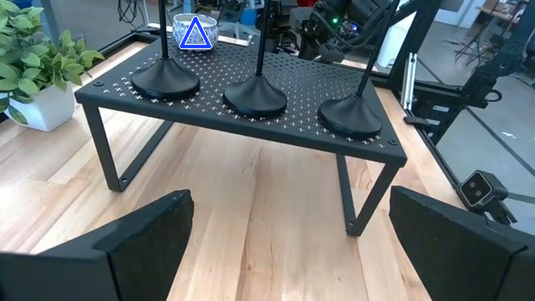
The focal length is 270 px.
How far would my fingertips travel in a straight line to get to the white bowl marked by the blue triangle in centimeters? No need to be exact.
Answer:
About 32 cm
